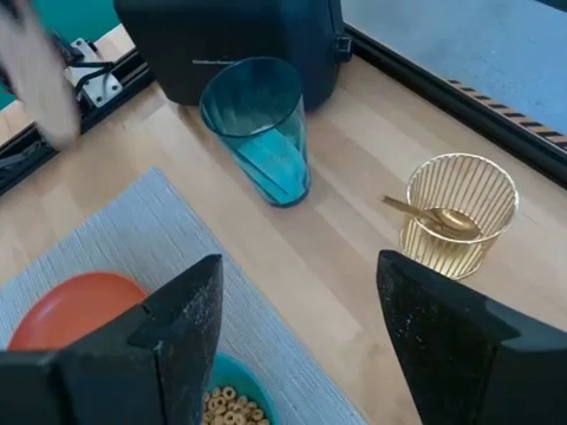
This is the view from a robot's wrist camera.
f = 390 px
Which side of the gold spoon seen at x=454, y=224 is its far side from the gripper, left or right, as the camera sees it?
right
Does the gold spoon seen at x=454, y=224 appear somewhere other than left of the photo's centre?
yes
